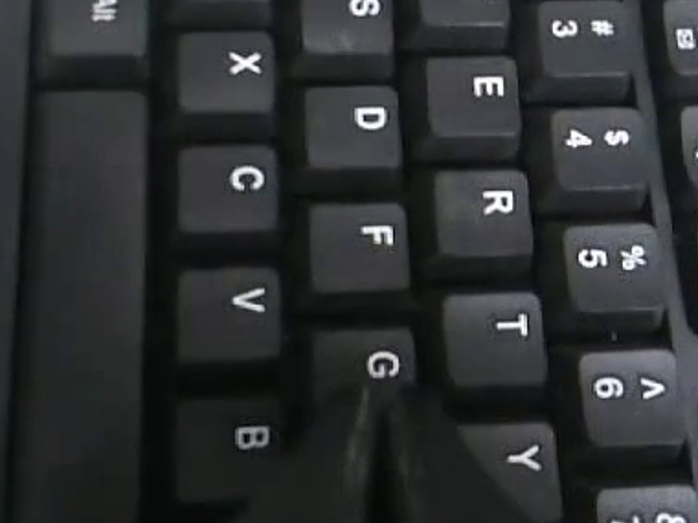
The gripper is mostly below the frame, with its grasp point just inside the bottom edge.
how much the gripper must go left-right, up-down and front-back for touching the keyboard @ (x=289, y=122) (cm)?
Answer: left 1.3 cm, up 4.3 cm, forward 3.6 cm
